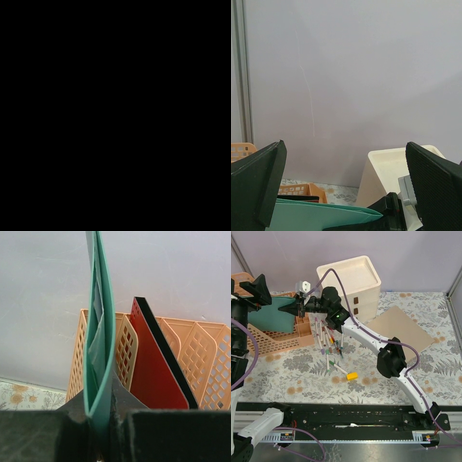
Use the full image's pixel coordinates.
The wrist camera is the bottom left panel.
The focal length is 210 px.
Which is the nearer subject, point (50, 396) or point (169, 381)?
point (169, 381)

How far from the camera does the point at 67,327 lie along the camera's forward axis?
48.9 centimetres

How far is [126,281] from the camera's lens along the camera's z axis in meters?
0.426

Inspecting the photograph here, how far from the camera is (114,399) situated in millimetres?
90

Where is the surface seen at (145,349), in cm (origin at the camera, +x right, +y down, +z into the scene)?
(4.2, 0.4, 29.6)

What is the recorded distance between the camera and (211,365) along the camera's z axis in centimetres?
39.6

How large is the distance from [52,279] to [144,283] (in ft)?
0.619

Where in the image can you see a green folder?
(100,341)

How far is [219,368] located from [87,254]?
376 millimetres

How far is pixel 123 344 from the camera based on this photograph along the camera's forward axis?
1.275 feet

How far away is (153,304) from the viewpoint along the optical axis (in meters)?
0.455

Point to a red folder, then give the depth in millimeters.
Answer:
[153, 370], 265 millimeters

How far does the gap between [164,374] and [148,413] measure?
207 millimetres

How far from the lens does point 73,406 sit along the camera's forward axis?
81 millimetres

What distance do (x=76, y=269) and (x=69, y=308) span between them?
87mm

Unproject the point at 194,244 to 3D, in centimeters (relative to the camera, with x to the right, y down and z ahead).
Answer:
(14.5, -18.7, 38.8)

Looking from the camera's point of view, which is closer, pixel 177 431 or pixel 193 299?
pixel 177 431

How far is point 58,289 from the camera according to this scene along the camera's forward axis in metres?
0.438

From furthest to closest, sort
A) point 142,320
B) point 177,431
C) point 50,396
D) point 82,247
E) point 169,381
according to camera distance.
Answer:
point 50,396, point 82,247, point 142,320, point 169,381, point 177,431
